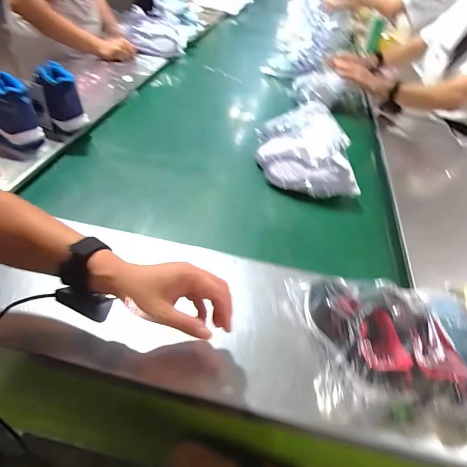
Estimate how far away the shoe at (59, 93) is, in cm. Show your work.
Edge pixels: (47, 61), (75, 132)
Actual size across the line of sight ~ 18.9 cm
Apparent size = sqrt((75 - 47)**2 + (132 - 61)**2) = 76 px
Focal length ~ 330 px
Depth = focal length * actual size / apparent size = 330 * 18.9 / 76 = 82.1 cm
